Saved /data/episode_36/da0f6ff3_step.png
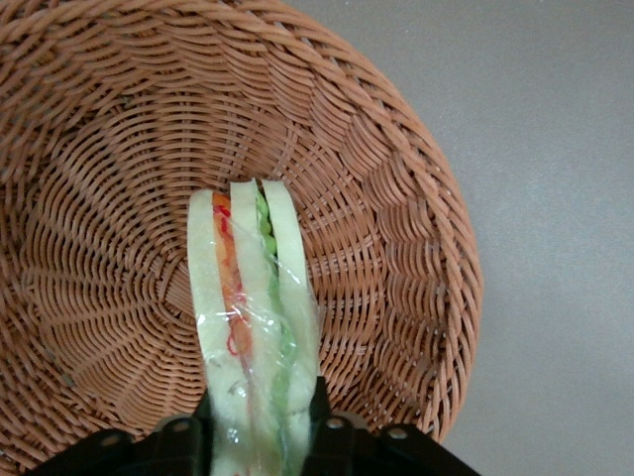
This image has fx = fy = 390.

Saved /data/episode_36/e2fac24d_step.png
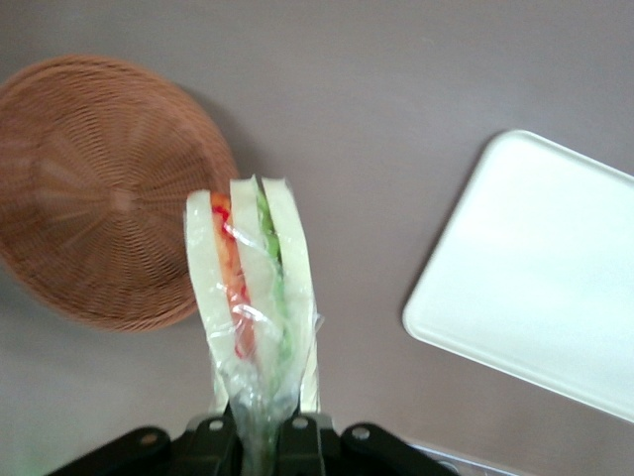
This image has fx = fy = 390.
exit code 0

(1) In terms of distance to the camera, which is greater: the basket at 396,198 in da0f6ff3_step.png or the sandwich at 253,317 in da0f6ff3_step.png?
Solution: Checking the basket at 396,198 in da0f6ff3_step.png against the sandwich at 253,317 in da0f6ff3_step.png, the farther from the camera turns out to be the basket.
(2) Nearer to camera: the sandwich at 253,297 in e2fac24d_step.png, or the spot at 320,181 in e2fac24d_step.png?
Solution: Comparing the sandwich at 253,297 in e2fac24d_step.png and the spot at 320,181 in e2fac24d_step.png, the smaller distance from the camera belongs to the sandwich at 253,297 in e2fac24d_step.png.
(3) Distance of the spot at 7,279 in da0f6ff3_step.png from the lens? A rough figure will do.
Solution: The estimated depth of the spot at 7,279 in da0f6ff3_step.png from the camera is 9 in.
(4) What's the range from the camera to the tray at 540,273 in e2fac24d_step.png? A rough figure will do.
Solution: The depth of the tray at 540,273 in e2fac24d_step.png is 18 in.
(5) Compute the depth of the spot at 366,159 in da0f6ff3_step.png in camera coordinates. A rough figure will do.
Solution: Relative to the camera, the spot at 366,159 in da0f6ff3_step.png sits at a depth of 7 in.
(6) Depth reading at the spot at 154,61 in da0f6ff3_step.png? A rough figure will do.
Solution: Along the camera's viewing axis, the spot at 154,61 in da0f6ff3_step.png is 7 in out.
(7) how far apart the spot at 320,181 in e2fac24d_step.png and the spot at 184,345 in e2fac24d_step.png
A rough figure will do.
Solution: The 3D distance between the spot at 320,181 in e2fac24d_step.png and the spot at 184,345 in e2fac24d_step.png comes to 11 in.
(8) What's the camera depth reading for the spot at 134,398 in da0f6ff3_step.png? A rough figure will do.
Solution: Relative to the camera, the spot at 134,398 in da0f6ff3_step.png sits at a depth of 9 in.
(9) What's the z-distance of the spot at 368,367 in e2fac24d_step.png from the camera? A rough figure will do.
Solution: Along the camera's viewing axis, the spot at 368,367 in e2fac24d_step.png is 20 in out.
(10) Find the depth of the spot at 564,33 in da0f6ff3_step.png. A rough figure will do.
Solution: The depth of the spot at 564,33 in da0f6ff3_step.png is 7 in.
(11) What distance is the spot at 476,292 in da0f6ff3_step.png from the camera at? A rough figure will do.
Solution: The z-distance from the camera to the spot at 476,292 in da0f6ff3_step.png is 7 in.
